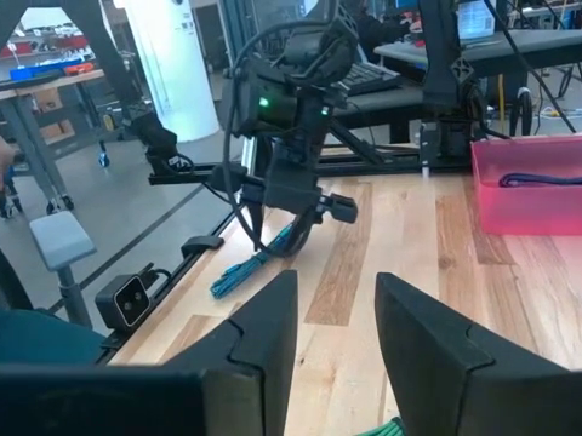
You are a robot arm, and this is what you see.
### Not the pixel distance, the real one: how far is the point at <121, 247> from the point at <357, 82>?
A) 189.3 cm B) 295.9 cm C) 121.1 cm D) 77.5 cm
A

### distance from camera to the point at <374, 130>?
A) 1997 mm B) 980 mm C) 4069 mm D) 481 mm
B

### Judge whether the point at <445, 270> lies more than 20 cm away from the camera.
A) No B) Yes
B

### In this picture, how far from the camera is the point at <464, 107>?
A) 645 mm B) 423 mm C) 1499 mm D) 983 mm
A

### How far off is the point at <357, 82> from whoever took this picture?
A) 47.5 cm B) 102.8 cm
B

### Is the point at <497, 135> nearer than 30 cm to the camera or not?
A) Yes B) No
B

